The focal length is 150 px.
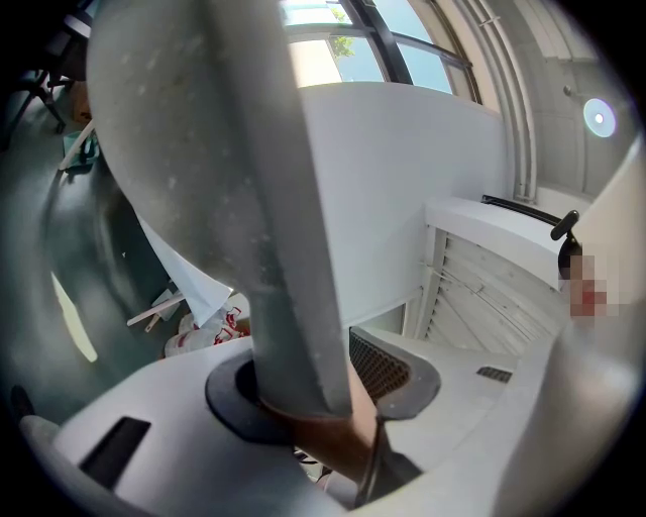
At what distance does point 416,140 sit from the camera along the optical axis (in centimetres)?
100.6

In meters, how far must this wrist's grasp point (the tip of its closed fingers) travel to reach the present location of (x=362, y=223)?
1.229

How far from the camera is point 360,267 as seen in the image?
141.5 cm

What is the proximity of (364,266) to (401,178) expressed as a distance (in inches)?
33.71

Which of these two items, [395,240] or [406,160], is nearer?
[406,160]

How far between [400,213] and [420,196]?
0.275 metres

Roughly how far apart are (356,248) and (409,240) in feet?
1.900

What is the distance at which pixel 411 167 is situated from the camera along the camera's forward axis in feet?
3.616

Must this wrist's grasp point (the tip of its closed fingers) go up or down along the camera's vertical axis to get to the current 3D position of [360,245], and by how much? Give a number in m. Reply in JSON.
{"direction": "up", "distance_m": 0.156}

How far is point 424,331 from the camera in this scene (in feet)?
6.704

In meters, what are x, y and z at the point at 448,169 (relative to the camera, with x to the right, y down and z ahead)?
(1.282, -0.898, 1.153)

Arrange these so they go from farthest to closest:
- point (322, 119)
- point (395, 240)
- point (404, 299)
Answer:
point (404, 299) → point (395, 240) → point (322, 119)

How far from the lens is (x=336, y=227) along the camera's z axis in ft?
3.990

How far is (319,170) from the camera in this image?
1012mm

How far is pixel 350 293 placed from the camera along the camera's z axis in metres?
1.521

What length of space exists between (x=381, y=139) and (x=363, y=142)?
0.155 meters

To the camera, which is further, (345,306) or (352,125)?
(345,306)

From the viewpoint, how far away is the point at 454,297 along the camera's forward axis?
1.433 m

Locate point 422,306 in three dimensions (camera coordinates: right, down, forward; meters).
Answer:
(1.372, 0.674, 1.818)

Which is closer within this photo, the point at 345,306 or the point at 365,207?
the point at 365,207

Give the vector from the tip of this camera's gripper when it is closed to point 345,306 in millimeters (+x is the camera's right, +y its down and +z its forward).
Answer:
(244, 476, 1474)

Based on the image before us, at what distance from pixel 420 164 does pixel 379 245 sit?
85.0 cm

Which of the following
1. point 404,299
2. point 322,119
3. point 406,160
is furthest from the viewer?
point 404,299

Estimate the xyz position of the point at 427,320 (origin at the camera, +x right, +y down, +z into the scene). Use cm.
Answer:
(156.8, 94.5, 191.5)

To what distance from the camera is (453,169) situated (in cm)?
115.5

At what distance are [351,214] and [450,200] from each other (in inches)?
39.41
